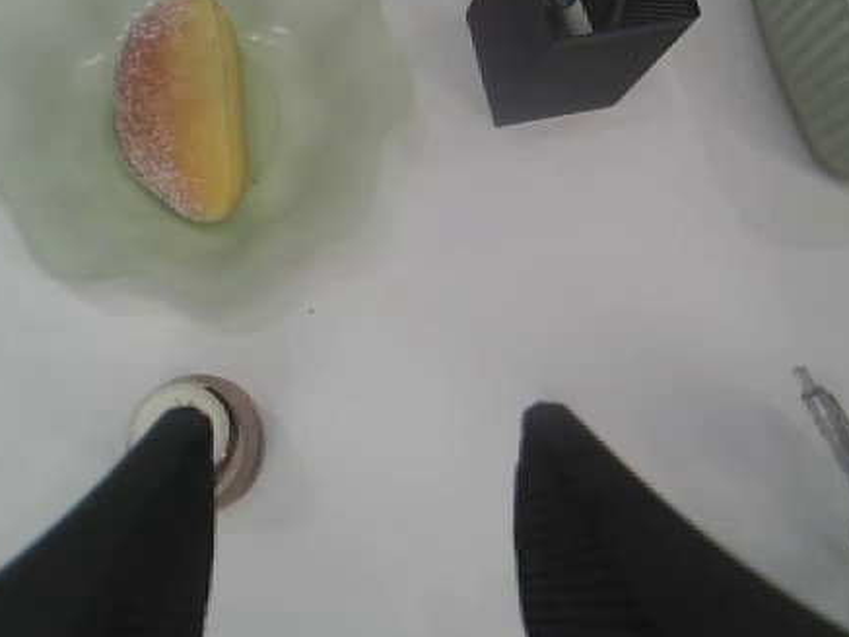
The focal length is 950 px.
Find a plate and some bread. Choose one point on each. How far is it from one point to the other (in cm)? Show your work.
Plate: at (18, 51), depth ≈ 47.8 cm
Bread: at (185, 105), depth ≈ 45.0 cm
Offset across the image ≈ 9.3 cm
Depth offset = 47.8 - 45.0 = 2.8 cm
Distance = √(offset across the image² + depth offset²) = √(9.3² + 2.8²) = 9.7 cm
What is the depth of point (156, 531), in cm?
9.1
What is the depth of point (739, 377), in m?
0.502
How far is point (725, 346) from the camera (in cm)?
50.6
